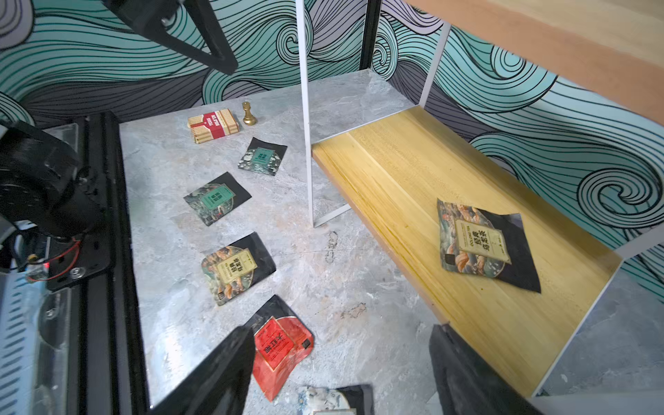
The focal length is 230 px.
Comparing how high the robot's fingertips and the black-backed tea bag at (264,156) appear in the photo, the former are lower.
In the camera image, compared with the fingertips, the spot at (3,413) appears lower.
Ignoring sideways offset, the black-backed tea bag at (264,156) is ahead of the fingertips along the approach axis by 41.8 centimetres.
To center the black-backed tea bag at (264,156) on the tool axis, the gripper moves 15.9 centimetres left and 4.6 centimetres down.
